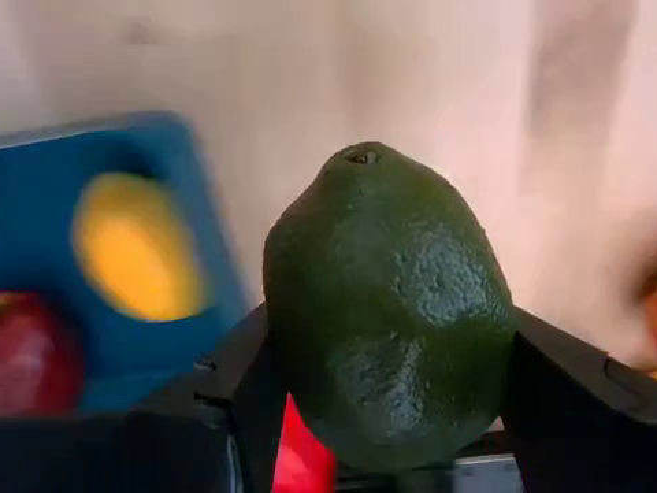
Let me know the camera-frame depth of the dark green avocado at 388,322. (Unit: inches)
2.9 in
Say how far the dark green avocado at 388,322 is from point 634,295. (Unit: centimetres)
28.1 cm
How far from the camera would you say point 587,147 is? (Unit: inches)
9.2 in
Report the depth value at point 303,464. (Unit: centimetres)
27.1 cm
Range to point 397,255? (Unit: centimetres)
7.4 cm
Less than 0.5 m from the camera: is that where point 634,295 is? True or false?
True
